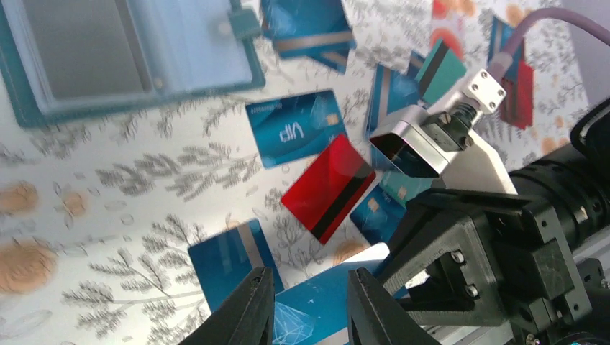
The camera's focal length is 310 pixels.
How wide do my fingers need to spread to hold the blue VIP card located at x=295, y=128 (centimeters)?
That'd be about 5.3 centimeters.
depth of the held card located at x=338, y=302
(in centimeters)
That's 17.7 centimeters.
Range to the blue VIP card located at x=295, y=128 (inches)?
About 10.3 inches from the camera.
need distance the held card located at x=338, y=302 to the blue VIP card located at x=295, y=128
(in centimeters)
Roughly 14.1 centimeters in a straight line.
